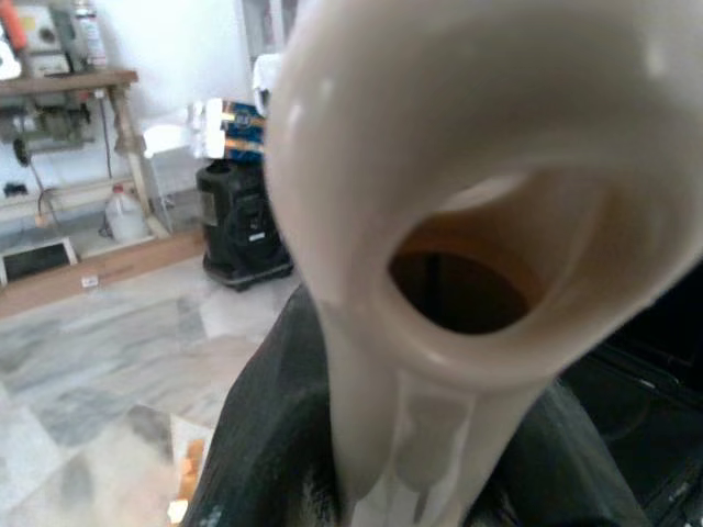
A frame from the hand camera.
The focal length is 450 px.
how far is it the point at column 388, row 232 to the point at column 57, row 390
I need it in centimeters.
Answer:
129.3 cm
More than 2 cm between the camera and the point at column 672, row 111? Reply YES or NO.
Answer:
YES
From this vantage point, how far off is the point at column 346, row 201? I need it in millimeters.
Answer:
61 mm
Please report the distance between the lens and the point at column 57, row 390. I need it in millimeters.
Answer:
1090 mm
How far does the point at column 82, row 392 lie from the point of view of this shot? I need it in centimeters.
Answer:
108.5 cm
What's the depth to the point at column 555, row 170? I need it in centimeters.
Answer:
6.3 cm
